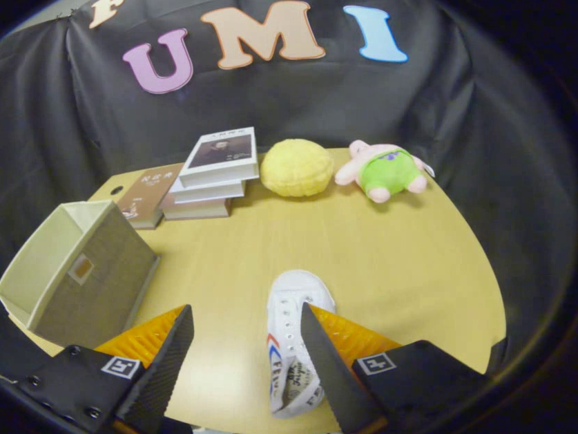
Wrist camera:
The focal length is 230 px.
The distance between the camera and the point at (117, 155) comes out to 80.1 centimeters.
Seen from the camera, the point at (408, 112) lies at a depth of 60.2 centimeters.
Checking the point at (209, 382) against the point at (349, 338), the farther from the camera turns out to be the point at (209, 382).
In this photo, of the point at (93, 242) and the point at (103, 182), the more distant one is the point at (103, 182).
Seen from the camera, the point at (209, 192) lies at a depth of 43.2 centimeters.
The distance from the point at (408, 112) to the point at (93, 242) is 88.7 centimeters.
